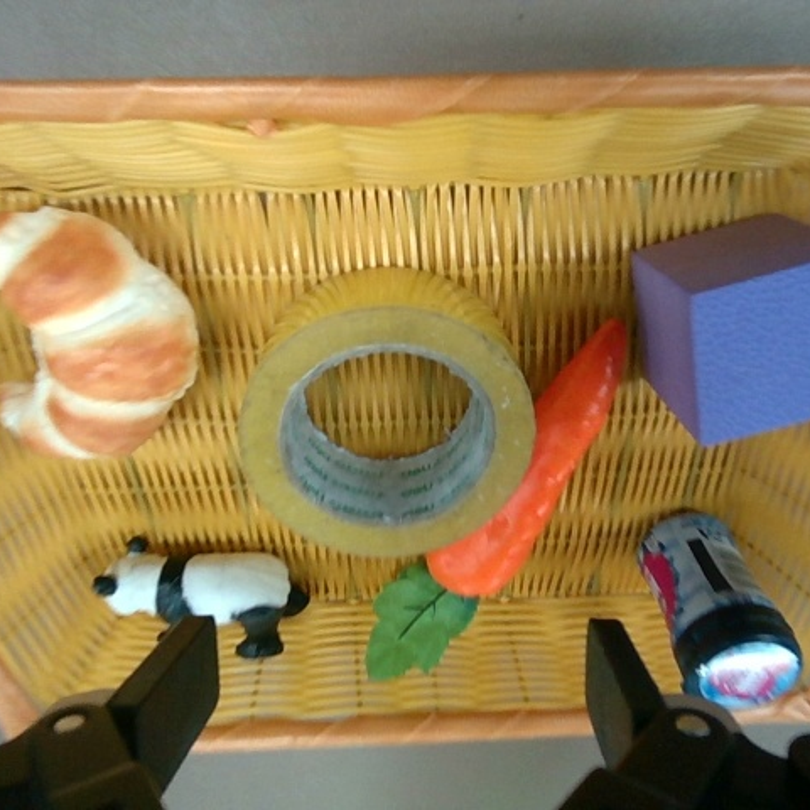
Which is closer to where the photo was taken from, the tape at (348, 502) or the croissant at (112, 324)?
The croissant is nearer.
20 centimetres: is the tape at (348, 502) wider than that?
no
